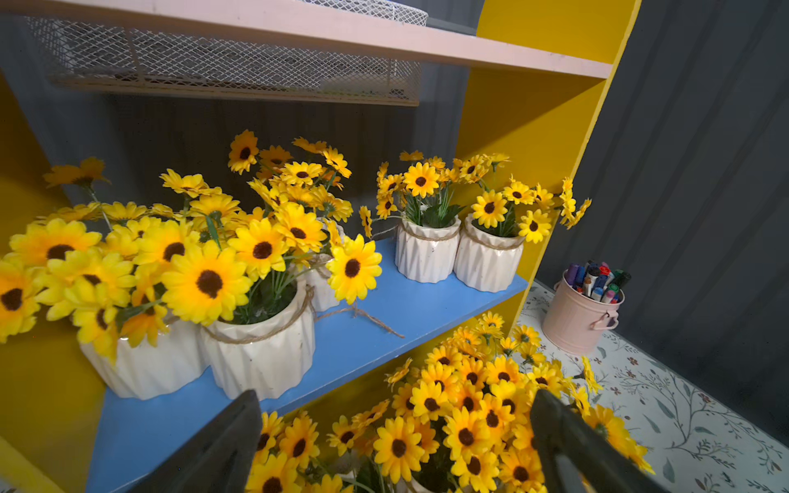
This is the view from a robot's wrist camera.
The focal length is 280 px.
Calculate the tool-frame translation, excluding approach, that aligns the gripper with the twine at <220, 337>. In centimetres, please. 13 to the left, 6 down
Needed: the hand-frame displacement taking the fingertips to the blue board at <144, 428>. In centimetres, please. 20 to the left, 13 down, 7 forward
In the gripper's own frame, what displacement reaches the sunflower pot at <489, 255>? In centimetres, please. 13 to the right, 9 down, 26 forward
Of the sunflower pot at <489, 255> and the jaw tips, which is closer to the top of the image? the sunflower pot at <489, 255>
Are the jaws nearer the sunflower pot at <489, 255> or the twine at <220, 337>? twine
